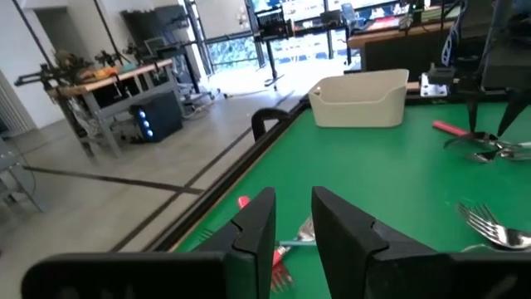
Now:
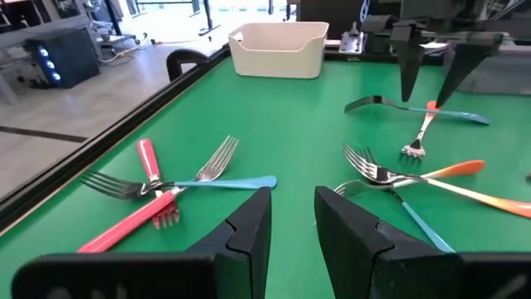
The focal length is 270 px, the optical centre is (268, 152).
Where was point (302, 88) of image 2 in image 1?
[387, 137]
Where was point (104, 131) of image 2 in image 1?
[208, 190]
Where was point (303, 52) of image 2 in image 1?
[384, 102]
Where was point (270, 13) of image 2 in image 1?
[330, 58]
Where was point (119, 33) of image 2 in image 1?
[197, 92]
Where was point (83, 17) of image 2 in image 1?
[171, 83]
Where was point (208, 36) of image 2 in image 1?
[273, 85]
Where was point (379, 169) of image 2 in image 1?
[506, 230]
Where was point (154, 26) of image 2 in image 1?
[226, 82]
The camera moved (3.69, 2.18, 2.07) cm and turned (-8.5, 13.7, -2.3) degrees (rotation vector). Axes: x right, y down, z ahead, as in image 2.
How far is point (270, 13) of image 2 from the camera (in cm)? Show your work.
Match in image 1: (330, 58)
Lens distortion: small
Without the rotation = (330, 58) rotated by (8.5, -13.7, 2.3) degrees = (271, 15)
Disparity in y = 15 - 13 = 2 px, too small to triangulate
Depth ≈ 400.3 cm
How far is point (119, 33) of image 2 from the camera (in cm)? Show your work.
Match in image 1: (197, 92)
Lens distortion: small
Without the rotation = (197, 92) rotated by (8.5, -13.7, 2.3) degrees = (120, 35)
Disparity in y = 35 - 33 = 2 px, too small to triangulate
Depth ≈ 374.5 cm
